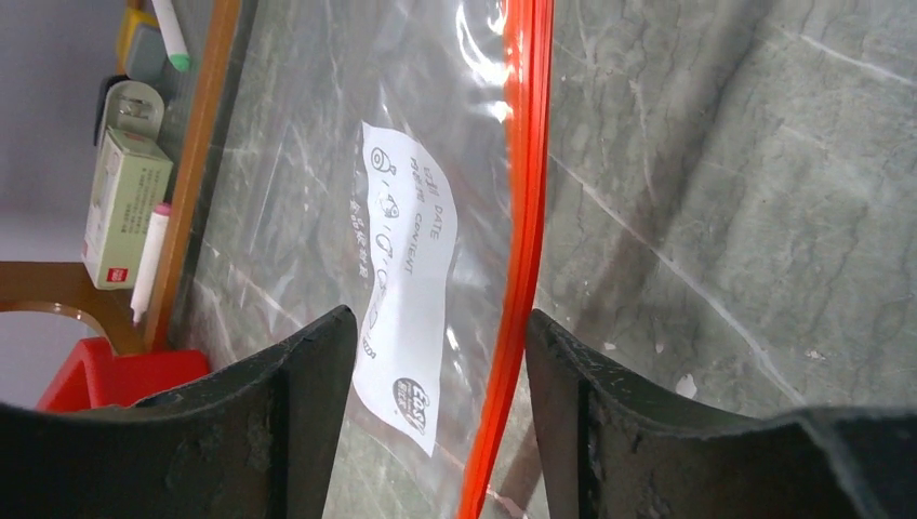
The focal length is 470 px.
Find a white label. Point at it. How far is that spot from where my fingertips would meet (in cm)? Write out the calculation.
Where the fingertips would meet: pixel (438, 317), depth ≈ 14.9 cm
White label: pixel (407, 271), depth ≈ 23.5 cm
Forward = object depth - fingertip depth = 23.5 - 14.9 = 8.6 cm
Right of the fingertips ≈ -1.9 cm
Down from the fingertips ≈ -1.3 cm
Total distance = √(forward² + right² + down²) = √(8.6² + (-1.9)² + (-1.3)²) = 8.9 cm
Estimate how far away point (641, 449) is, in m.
0.055
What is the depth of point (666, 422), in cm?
6.6
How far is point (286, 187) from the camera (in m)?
0.300
